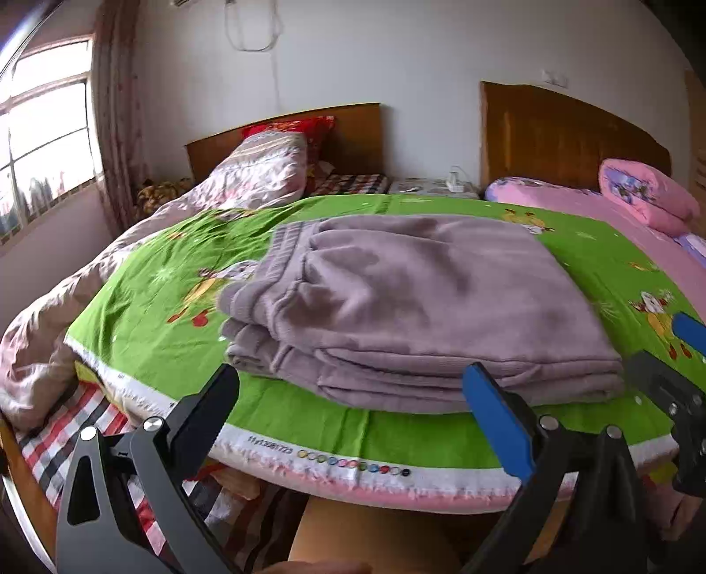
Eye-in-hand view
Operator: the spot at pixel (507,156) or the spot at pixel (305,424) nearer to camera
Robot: The spot at pixel (305,424).
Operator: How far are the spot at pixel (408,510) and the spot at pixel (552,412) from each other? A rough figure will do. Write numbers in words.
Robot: Twelve centimetres.
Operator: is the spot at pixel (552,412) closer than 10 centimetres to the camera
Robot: No.
